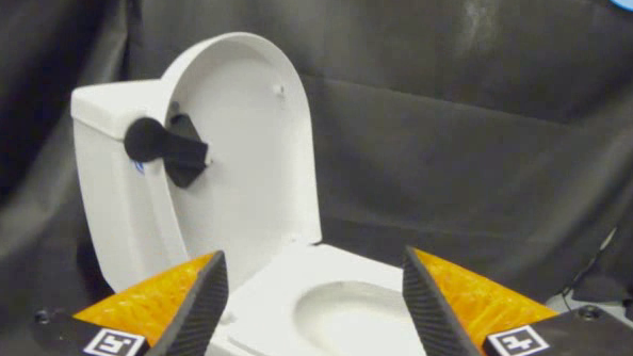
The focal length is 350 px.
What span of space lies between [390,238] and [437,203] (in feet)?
0.519

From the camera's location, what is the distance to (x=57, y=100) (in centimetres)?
53.1

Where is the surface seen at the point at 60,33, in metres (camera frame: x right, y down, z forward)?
(-0.498, -0.287, 0.479)

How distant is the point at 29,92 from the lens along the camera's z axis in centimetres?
45.7

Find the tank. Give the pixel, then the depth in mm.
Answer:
[113,174], 336 mm

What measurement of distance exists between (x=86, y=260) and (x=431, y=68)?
2.660 feet

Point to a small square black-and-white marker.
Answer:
(114, 343)

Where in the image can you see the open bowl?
[369, 328]

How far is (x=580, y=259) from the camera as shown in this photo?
86.2 centimetres

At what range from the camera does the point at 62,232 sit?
1.578 feet

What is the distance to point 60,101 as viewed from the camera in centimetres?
54.1

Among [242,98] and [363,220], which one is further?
[363,220]

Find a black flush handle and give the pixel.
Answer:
(164, 144)

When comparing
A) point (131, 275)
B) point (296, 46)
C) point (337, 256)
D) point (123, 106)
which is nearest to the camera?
point (123, 106)

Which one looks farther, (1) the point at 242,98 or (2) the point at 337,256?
(2) the point at 337,256

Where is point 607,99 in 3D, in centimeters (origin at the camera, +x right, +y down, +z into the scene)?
(76.7, -19.4, 65.8)

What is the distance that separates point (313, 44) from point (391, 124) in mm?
265

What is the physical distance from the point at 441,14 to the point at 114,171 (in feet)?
2.262

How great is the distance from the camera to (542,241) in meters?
0.838

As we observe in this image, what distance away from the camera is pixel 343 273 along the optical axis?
22.51 inches

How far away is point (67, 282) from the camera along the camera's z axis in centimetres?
48.3
